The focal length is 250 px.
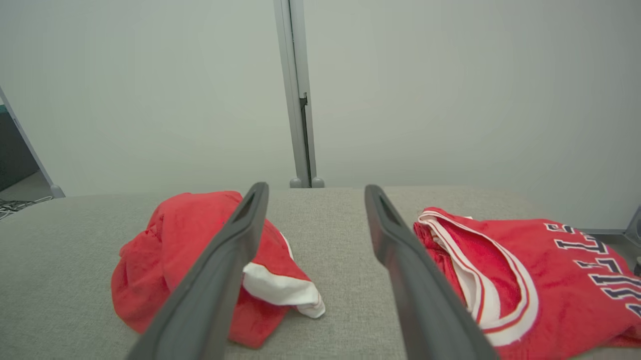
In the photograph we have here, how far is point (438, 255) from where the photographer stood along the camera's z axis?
0.896 feet

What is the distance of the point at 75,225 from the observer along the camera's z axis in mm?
409

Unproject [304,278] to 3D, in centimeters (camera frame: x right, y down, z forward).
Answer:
(-1.4, 9.3, 22.3)

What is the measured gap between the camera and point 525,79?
575mm

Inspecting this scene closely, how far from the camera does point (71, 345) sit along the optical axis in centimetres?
21.6

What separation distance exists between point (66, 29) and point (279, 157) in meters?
0.701

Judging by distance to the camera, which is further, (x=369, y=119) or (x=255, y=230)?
(x=369, y=119)

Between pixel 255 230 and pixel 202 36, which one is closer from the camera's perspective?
pixel 255 230

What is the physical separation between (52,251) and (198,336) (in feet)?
1.562

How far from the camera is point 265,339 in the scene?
0.205m

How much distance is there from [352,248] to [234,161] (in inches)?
22.65

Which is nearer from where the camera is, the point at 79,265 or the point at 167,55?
the point at 79,265

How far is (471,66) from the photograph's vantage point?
1.903ft

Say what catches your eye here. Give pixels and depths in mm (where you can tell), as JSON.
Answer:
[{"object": "garment", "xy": [155, 249]}, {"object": "jersey", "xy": [551, 280], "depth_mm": 224}]

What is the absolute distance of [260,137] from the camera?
72.8 cm

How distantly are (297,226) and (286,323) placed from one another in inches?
5.71

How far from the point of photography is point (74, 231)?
39.0 cm

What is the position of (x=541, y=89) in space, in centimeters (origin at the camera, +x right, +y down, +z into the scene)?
(54.2, -21.3, 57.9)
